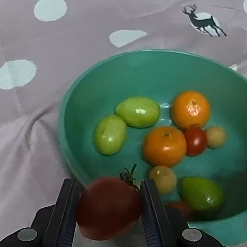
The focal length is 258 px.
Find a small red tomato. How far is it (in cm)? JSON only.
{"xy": [195, 140], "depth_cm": 26.0}
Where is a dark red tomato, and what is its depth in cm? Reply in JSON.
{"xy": [109, 208], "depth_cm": 10.2}
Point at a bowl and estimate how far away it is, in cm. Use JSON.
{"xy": [79, 102], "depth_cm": 24.6}
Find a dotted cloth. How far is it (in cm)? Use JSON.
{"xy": [29, 10], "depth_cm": 47.7}
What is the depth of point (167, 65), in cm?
29.0
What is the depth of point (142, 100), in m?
0.290
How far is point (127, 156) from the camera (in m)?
0.274
